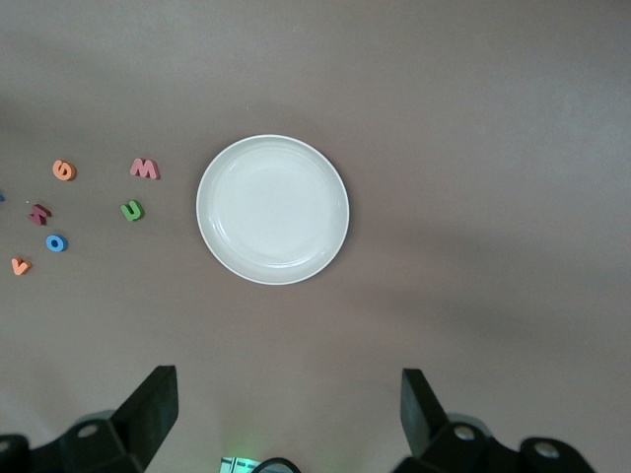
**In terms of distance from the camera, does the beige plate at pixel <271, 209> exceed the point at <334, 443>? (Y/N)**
N

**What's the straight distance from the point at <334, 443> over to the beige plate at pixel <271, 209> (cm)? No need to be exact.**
41 cm

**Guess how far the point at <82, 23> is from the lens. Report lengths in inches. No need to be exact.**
18 in

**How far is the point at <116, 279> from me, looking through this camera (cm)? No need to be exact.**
56 cm

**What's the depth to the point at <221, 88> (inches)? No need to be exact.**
19 in

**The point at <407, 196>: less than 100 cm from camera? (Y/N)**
Y

